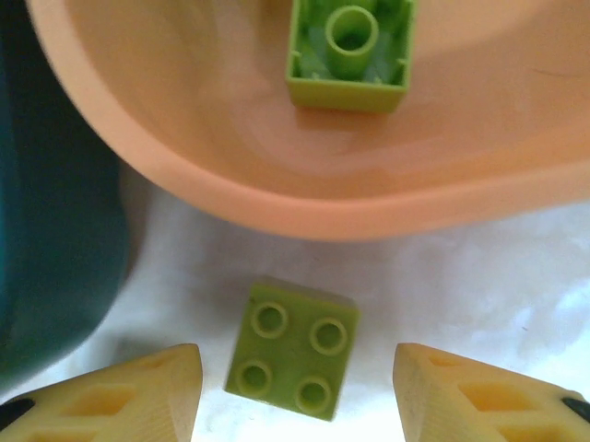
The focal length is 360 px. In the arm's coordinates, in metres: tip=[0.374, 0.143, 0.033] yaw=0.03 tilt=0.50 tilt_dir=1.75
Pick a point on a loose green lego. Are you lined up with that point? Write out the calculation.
Loose green lego: pixel (293, 348)
Where the gripper would land: (299, 354)
Error right in the picture: about -0.002 m
Error up in the picture: about 0.001 m
Picture right, in the arm's axes = (cos(yaw), sin(yaw)) = (cos(0.03), sin(0.03)) = (1.000, 0.030)
Picture up, in the arm's axes = (-sin(yaw), cos(yaw)) = (-0.030, 1.000)
Move = error right * picture right + error up * picture up = -0.002 * (1.000, 0.030) + 0.001 * (-0.030, 1.000) = (-0.002, 0.001) m
New position = tip + move = (0.374, 0.143) + (-0.002, 0.001) = (0.372, 0.144) m
Distance to move = sqrt((-0.002)^2 + 0.001^2) = 0.002 m
Lined up (within 0.02 m)? 0.002 < 0.02, so yes
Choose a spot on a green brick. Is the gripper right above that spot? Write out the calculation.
Green brick: pixel (350, 55)
Where the gripper would land: (299, 354)
Error right in the picture: about 0.013 m
Error up in the picture: about 0.080 m
Picture right, in the arm's axes = (cos(yaw), sin(yaw)) = (cos(0.03), sin(0.03)) = (1.000, 0.030)
Picture up, in the arm's axes = (-sin(yaw), cos(yaw)) = (-0.030, 1.000)
Move = error right * picture right + error up * picture up = 0.013 * (1.000, 0.030) + 0.080 * (-0.030, 1.000) = (0.011, 0.080) m
New position = tip + move = (0.374, 0.143) + (0.011, 0.080) = (0.385, 0.223) m
Distance to move = sqrt(0.011^2 + 0.080^2) = 0.081 m
Lined up (within 0.02 m)? 0.081 >= 0.02, so no
